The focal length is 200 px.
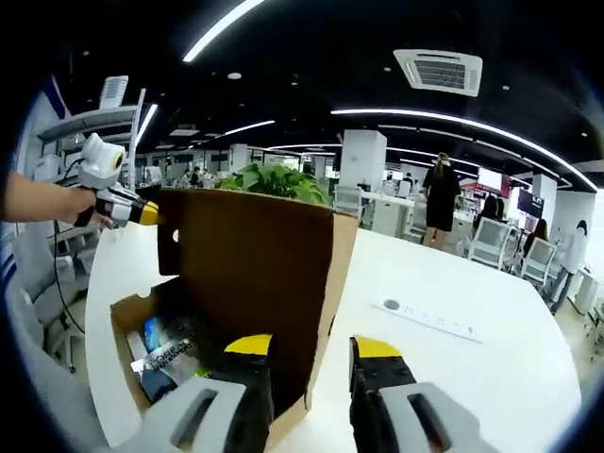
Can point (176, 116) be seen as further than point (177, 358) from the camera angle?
Yes

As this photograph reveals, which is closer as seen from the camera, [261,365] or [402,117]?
[261,365]

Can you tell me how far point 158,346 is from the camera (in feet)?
0.673

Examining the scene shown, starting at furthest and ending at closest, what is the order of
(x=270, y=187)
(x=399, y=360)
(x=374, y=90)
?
(x=374, y=90), (x=270, y=187), (x=399, y=360)

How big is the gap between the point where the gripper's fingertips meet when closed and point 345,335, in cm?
24.2

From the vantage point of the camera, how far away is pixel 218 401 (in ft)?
0.150

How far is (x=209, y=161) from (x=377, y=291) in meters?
6.460

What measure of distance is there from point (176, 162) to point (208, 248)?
6.585m

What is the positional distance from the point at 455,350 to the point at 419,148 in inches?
258.33

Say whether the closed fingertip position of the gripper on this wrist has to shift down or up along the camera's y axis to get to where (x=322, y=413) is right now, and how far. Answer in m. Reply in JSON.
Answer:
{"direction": "down", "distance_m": 0.164}

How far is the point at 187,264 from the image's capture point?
0.899 ft

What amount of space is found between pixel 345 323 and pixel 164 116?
539.7cm

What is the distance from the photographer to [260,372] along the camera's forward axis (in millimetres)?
68

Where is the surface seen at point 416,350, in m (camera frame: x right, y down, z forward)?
(0.194, 0.197, 0.288)

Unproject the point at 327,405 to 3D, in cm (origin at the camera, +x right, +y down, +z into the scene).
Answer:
(2.2, 21.5, 19.8)

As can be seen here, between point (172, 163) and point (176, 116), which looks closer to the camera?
point (176, 116)

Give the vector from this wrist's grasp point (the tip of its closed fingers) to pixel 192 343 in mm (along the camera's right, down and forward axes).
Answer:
(-159, 71, 69)

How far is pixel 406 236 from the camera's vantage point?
2924 mm

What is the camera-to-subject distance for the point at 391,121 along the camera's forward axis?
4.037m

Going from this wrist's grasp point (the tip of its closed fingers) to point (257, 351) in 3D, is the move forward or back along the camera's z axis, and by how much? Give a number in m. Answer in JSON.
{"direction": "back", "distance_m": 0.043}

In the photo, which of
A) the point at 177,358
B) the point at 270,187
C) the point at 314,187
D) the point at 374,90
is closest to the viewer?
the point at 177,358

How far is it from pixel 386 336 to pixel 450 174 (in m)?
2.627

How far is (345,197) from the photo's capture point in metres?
3.179

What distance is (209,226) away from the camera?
226 millimetres

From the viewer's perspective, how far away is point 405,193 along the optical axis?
4.856 meters

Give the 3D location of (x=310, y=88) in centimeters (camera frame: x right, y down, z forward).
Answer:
(-0.7, -269.0, 270.2)

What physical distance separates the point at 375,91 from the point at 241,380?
147.14 inches
